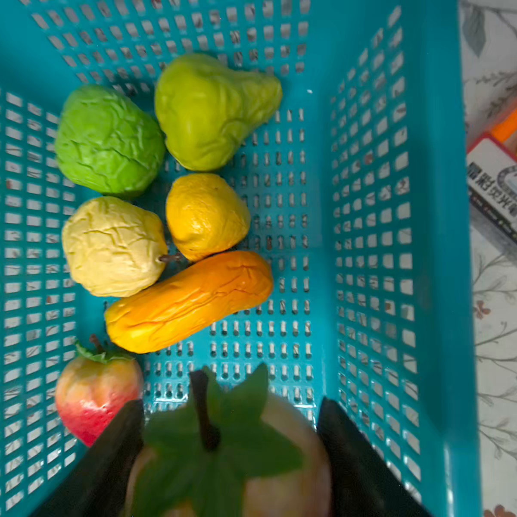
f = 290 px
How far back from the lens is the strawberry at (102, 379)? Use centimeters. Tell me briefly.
Estimated at 19.2 cm.
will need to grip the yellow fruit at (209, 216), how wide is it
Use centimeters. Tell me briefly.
roughly 5.0 cm
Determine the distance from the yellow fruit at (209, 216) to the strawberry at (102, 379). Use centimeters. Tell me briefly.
My estimate is 12.3 cm.
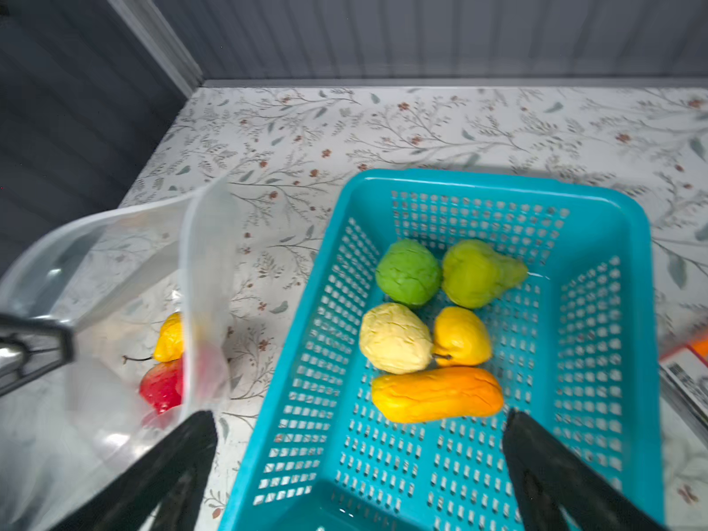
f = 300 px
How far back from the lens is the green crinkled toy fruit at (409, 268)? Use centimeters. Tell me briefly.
Estimated at 30.3 cm.
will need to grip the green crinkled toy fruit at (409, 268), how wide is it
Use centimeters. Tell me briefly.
roughly 6.5 cm
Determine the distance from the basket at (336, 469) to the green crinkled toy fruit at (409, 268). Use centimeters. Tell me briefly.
My estimate is 20.6 cm.
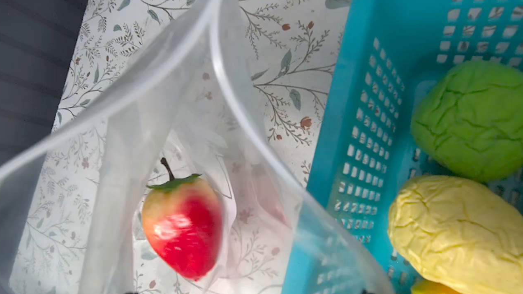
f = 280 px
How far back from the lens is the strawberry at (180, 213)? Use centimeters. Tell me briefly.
Estimated at 20.1 cm.
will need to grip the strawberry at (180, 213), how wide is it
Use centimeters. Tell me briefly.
roughly 6.4 cm
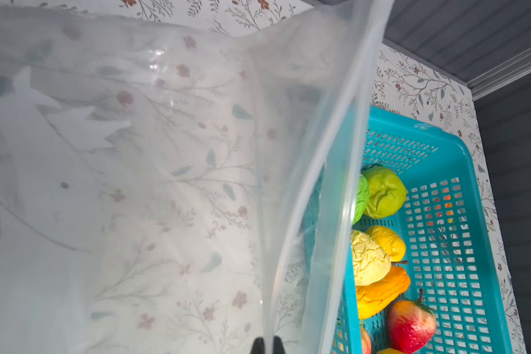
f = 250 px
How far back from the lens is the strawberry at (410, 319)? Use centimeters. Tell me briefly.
Estimated at 32.6 cm.
